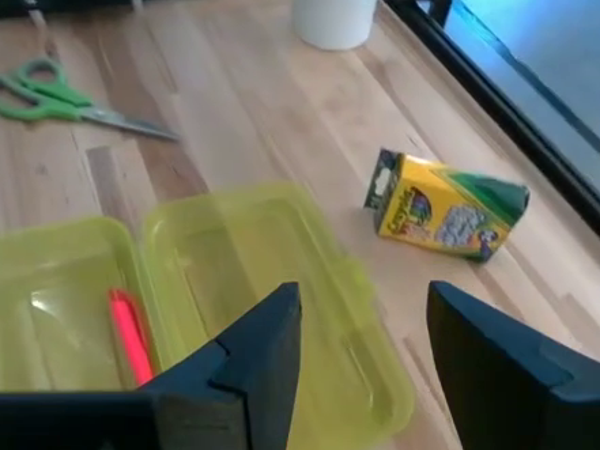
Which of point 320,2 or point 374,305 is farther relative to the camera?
point 320,2

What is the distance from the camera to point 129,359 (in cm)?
30.9

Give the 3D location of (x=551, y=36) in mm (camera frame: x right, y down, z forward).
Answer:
(1331, -1001, 2227)

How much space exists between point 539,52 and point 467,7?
460 mm

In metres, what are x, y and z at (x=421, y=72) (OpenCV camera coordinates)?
(0.145, -0.182, 0.516)

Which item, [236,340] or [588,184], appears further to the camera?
[588,184]

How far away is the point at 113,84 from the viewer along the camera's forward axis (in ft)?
1.51

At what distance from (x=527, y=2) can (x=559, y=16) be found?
0.651ft

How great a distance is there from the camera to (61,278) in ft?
1.11

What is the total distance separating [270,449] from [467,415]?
0.04 meters

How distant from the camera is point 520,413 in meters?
0.06

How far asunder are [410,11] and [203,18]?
0.861ft

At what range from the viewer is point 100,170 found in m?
0.40

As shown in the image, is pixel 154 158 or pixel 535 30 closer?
pixel 154 158

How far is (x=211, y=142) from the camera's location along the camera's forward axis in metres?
0.43

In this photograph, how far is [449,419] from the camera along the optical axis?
0.30 m

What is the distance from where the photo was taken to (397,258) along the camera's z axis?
37.2cm

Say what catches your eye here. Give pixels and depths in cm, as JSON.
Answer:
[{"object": "case", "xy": [197, 278], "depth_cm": 34.8}, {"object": "pen", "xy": [129, 335], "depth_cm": 31.6}, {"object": "crayon box", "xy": [446, 211], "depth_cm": 33.7}]
